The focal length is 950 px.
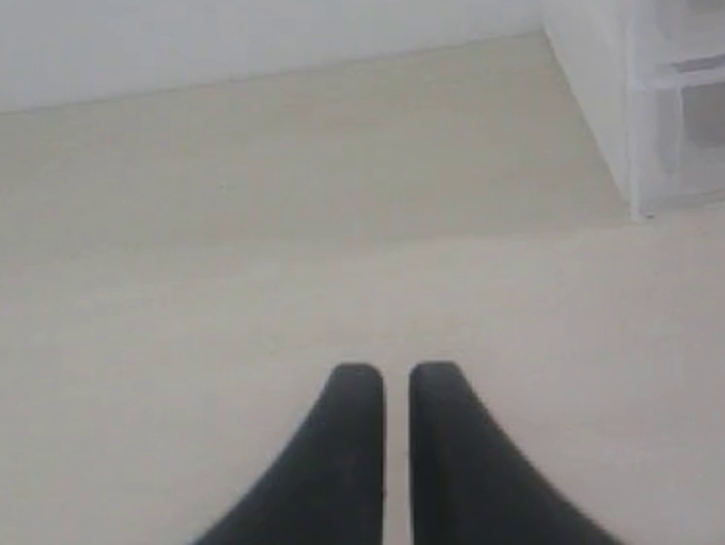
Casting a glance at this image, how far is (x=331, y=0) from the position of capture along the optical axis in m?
0.639

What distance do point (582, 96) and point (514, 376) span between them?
0.214 metres

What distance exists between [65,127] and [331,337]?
1.042ft

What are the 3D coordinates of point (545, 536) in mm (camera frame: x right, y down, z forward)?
(14, 21, 77)

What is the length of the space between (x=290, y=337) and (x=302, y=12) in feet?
0.965

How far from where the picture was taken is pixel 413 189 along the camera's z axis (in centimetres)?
51.9

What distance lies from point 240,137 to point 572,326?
27.5cm

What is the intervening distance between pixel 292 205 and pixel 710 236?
0.219 metres

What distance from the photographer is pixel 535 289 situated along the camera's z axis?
17.04 inches

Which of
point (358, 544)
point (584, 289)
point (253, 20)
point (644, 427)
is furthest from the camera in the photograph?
point (253, 20)

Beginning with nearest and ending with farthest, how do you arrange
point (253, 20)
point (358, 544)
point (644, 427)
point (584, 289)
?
point (358, 544), point (644, 427), point (584, 289), point (253, 20)

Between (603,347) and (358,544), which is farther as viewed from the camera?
(603,347)

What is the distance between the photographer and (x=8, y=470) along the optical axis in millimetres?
396

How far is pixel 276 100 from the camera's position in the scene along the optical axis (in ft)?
2.086

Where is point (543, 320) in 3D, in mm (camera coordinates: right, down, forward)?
(79, 21, 415)

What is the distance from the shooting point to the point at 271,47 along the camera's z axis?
2.160ft

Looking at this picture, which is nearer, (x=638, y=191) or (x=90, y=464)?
(x=90, y=464)

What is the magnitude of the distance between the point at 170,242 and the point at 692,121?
0.272m

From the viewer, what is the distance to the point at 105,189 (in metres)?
0.573

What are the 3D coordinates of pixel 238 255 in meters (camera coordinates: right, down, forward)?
(-0.064, -0.009, 0.494)

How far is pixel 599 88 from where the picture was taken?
47.8 centimetres

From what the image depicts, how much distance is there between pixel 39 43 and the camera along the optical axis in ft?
2.146

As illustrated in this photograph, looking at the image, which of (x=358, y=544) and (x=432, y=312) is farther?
(x=432, y=312)
